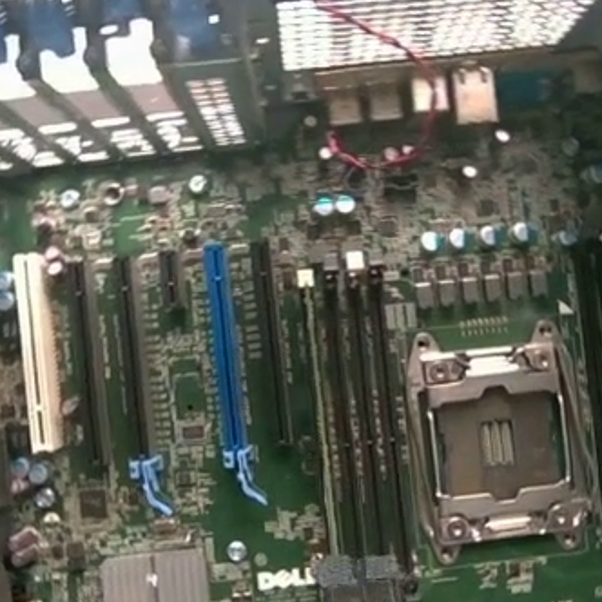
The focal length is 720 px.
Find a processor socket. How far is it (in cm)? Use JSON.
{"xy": [497, 461], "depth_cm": 31.9}
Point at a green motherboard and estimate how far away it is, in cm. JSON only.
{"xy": [220, 461], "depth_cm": 32.0}
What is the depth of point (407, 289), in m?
0.324
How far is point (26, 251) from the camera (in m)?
0.322
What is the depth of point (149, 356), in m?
0.322
